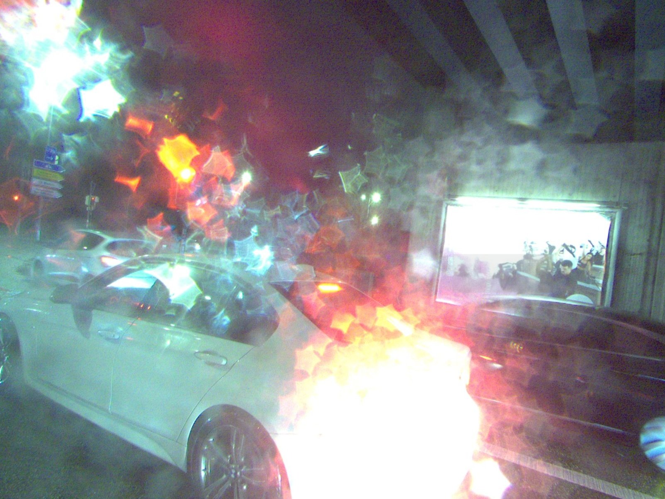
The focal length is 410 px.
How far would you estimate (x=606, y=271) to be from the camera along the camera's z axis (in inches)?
363

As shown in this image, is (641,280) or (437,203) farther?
(437,203)

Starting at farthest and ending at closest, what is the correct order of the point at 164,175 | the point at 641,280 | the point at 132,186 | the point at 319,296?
1. the point at 164,175
2. the point at 132,186
3. the point at 641,280
4. the point at 319,296

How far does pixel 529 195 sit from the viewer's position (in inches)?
399

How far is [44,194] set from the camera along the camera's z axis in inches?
947

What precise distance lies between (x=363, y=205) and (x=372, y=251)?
2325cm

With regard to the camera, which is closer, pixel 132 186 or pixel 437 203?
pixel 437 203

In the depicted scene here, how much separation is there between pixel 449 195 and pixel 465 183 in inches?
18.3

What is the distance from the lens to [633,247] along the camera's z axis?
9147mm

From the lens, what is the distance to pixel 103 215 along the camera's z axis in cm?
5145

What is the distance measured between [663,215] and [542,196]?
7.67 ft

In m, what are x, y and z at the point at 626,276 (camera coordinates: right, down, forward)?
(6.42, 0.58, 9.16)

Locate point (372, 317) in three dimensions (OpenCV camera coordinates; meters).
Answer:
(0.30, 0.49, 3.11)

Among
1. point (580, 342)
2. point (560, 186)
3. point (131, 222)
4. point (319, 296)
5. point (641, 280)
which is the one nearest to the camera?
point (319, 296)

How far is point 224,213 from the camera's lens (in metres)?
66.7

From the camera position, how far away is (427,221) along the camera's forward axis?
11.3 metres

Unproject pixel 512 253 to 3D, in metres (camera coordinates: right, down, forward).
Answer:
(4.39, 0.11, 10.16)

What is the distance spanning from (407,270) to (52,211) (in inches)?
1945

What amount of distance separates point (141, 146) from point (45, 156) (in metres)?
48.5

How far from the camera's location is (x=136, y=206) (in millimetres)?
50283

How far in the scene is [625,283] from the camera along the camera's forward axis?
9.14 m

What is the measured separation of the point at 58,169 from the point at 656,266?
28.7 metres
